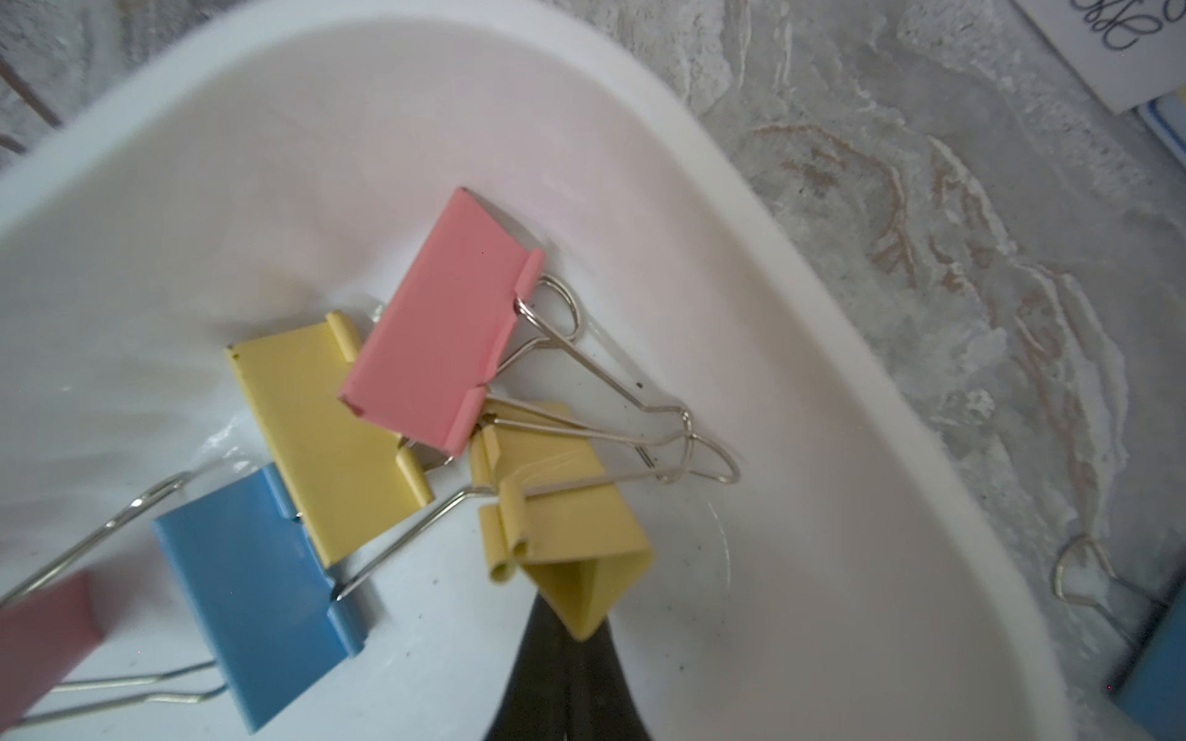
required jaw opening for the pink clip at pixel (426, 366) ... 1.0in
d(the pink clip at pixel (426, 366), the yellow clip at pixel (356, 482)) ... 1.2in
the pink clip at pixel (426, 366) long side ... 1.9in
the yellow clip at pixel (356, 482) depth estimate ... 3.6in
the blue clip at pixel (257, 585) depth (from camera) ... 3.8in
